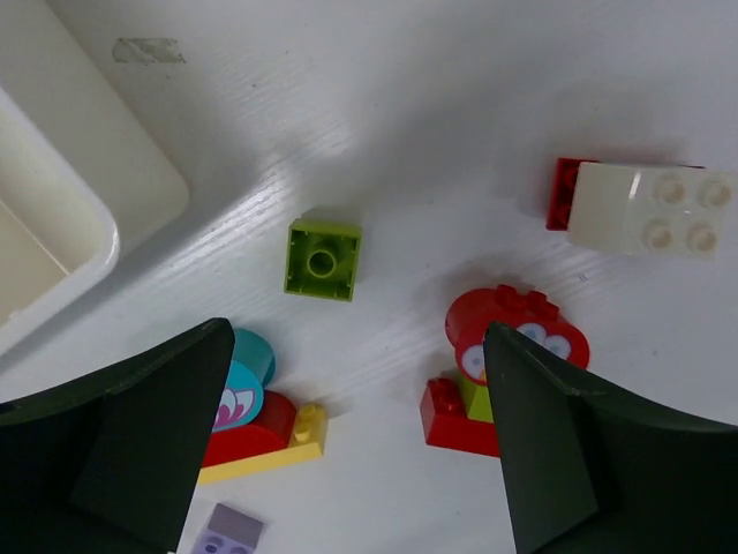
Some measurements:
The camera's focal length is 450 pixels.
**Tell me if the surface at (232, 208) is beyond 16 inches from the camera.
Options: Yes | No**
No

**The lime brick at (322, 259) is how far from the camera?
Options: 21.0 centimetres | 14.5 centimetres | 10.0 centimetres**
21.0 centimetres

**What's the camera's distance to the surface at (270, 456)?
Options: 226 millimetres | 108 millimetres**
226 millimetres

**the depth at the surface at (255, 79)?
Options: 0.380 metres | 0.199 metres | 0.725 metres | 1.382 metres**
0.199 metres

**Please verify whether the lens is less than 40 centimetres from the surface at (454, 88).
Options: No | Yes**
Yes

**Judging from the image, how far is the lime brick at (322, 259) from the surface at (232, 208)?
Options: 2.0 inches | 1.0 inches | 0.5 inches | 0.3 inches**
2.0 inches

